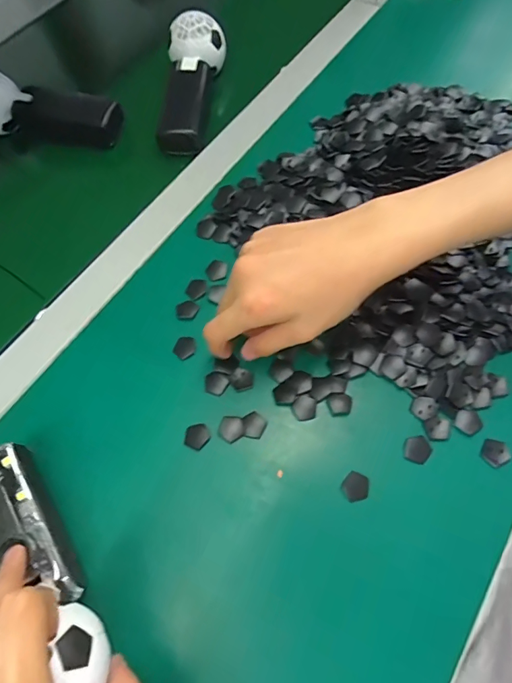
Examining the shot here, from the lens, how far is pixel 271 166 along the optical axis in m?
0.404

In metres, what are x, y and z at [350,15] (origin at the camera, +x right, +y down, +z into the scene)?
(0.128, -0.441, 0.557)

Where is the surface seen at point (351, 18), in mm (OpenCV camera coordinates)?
(129, -439, 558)

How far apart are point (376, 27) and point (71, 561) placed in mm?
777

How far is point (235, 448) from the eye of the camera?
0.986 feet

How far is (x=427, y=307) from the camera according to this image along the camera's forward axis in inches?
12.61

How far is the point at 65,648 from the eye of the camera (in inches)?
7.90

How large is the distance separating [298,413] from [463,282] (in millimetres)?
170

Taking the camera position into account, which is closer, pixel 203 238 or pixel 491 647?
pixel 491 647

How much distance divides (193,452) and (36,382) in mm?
133

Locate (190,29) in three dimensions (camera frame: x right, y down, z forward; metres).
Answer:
(-0.071, -0.339, 0.447)

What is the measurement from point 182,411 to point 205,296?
10.2cm

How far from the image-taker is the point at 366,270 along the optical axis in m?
0.255

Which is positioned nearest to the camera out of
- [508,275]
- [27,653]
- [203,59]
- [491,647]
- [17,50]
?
[27,653]

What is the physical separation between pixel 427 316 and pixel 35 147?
47.1 cm

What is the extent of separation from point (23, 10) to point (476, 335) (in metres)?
1.244

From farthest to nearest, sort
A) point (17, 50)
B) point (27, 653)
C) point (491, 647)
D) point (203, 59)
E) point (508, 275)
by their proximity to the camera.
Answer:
point (17, 50) → point (203, 59) → point (508, 275) → point (491, 647) → point (27, 653)

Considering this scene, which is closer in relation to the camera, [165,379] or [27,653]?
[27,653]

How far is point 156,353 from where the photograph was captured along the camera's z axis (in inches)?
13.07

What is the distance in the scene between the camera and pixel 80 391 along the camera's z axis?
313 millimetres

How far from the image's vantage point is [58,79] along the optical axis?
3.651ft

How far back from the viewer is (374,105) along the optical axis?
41.7 cm
